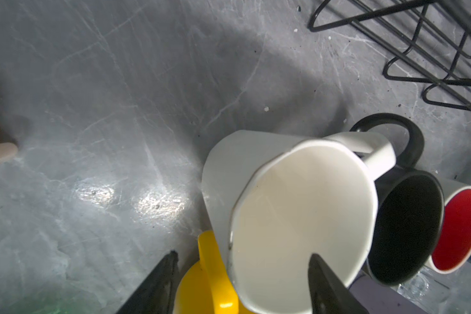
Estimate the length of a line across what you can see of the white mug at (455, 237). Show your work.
Actual size ≈ 8.8 cm
Opposite edges: (451, 272), (462, 183)
Size in the image = √((462 - 451)² + (272 - 183)²) = 90 px
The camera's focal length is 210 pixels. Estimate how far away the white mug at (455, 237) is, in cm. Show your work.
Distance from the camera = focal length × actual size / size in the image = 210 × 8.8 / 90 = 20.5 cm
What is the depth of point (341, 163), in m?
0.114
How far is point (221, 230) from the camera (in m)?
0.099
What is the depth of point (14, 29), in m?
0.137
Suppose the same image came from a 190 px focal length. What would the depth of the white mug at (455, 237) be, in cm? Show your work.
Distance from the camera = focal length × actual size / size in the image = 190 × 8.8 / 90 = 18.6 cm
